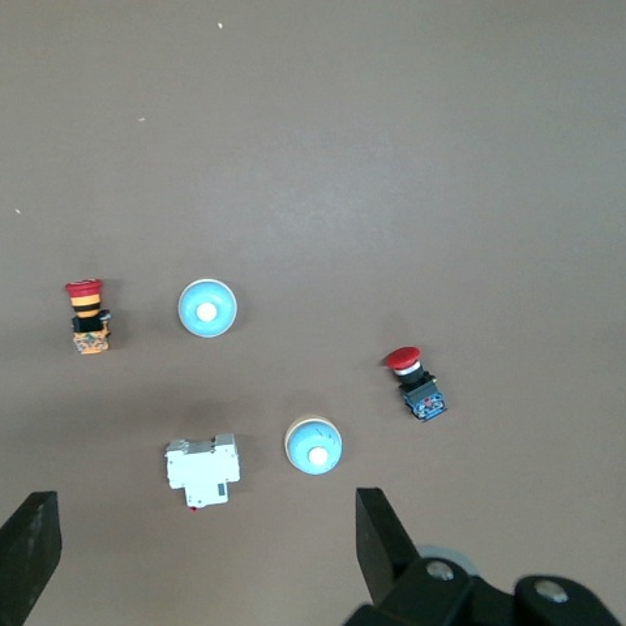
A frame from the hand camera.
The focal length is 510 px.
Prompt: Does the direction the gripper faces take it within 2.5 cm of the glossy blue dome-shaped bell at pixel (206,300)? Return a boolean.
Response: False

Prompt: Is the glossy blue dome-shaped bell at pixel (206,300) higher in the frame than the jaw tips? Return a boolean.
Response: True

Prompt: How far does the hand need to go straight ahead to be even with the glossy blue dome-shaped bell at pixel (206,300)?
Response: About 36.8 cm

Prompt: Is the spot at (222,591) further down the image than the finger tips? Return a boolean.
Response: True

